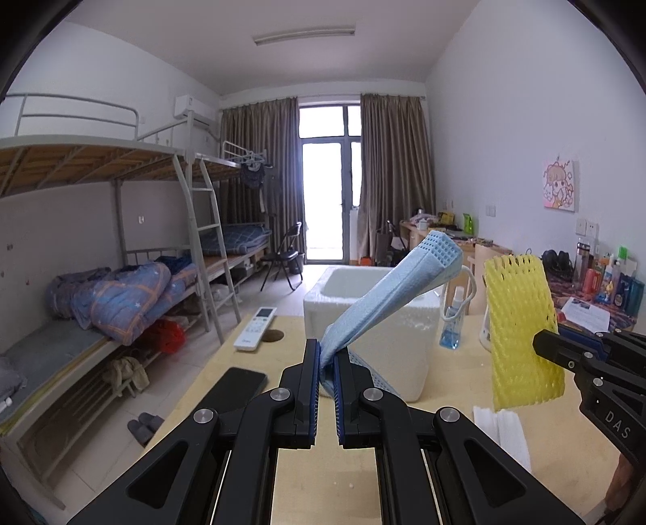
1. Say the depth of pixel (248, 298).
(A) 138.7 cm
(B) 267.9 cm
(B) 267.9 cm
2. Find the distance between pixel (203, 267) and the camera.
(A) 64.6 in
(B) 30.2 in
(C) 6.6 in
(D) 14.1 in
(A) 64.6 in
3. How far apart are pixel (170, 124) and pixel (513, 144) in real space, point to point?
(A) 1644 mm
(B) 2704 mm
(B) 2704 mm
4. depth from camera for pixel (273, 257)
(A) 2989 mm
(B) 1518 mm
(A) 2989 mm
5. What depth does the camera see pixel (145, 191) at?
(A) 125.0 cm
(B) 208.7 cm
(B) 208.7 cm
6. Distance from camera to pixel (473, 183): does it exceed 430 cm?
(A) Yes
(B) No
(B) No
